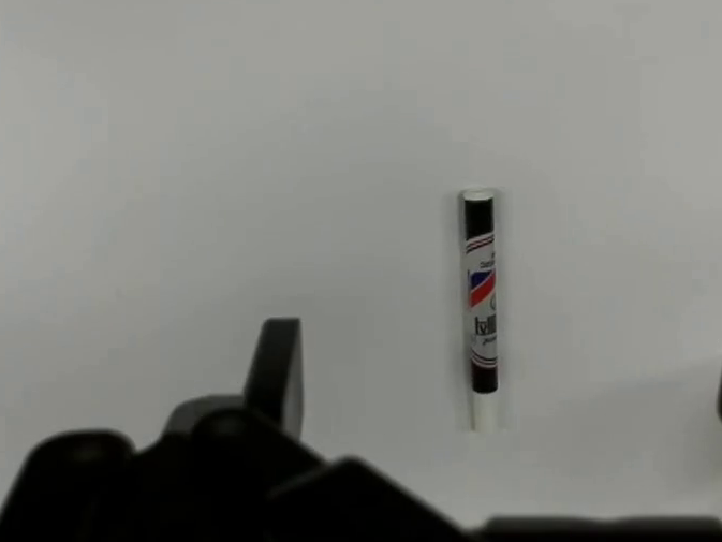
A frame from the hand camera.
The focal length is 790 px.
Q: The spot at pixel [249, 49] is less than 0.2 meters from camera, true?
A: No
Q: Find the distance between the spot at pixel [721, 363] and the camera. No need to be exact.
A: 0.47 meters
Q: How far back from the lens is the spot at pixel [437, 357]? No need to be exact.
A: 0.46 meters
